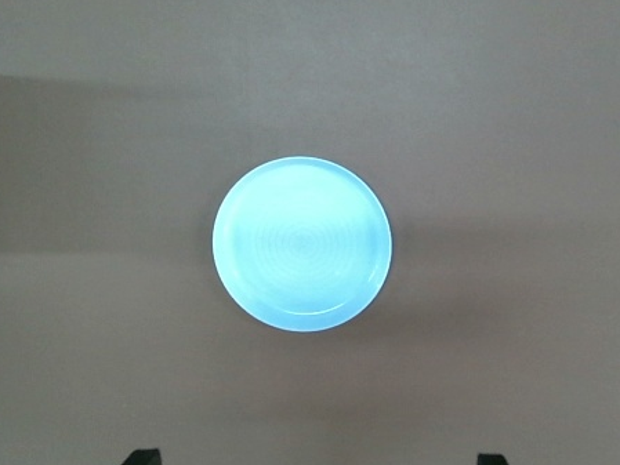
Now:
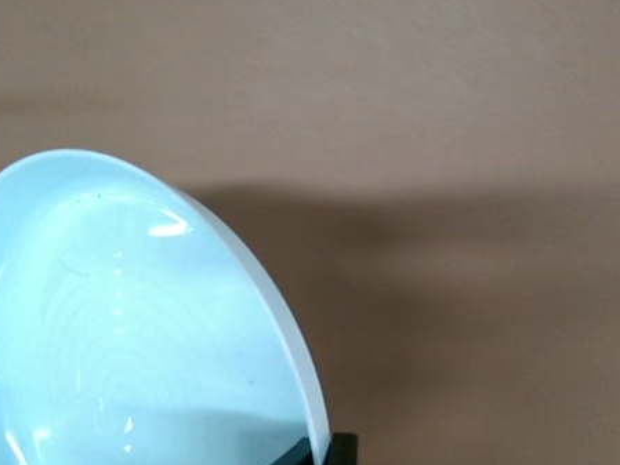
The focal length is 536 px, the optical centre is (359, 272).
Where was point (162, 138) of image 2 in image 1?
[248, 117]
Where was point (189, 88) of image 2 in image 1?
[265, 90]
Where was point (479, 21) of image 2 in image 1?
[421, 62]
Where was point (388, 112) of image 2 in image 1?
[373, 108]
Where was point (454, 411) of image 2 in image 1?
[405, 277]
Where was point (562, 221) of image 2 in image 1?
[464, 169]
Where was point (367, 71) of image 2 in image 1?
[362, 85]
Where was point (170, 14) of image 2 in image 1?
[257, 50]
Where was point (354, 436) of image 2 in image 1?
on the gripper
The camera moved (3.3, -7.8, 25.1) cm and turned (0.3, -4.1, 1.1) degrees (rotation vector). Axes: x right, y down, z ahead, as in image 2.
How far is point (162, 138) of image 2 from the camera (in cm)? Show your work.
In image 1: (248, 117)
Lens distortion: small
Without the rotation = (248, 117) rotated by (-0.3, 4.1, -1.1) degrees = (285, 124)
Shift in x = 285 − 162 = 123 px
Pixels from centre = 285 − 359 = -74 px
Depth = (focal length × move right − pixels from centre × move ahead) ÷ shift = (536 × 3.3 − (-74) × 25.1) ÷ 123 = (1768.8 − (-1857.4)) ÷ 123 = 3626.2 ÷ 123 = 29.5 cm
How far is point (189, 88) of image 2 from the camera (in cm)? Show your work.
In image 1: (265, 90)
Lens distortion: small
Without the rotation = (265, 90) rotated by (-0.3, 4.1, -1.1) degrees = (301, 96)
Shift in x = 301 − 189 = 112 px
Pixels from centre = 301 − 359 = -58 px
Depth = (focal length × move right − pixels from centre × move ahead) ÷ shift = (536 × 3.3 − (-58) × 25.1) ÷ 112 = (1768.8 − (-1455.8)) ÷ 112 = 3224.6 ÷ 112 = 28.8 cm
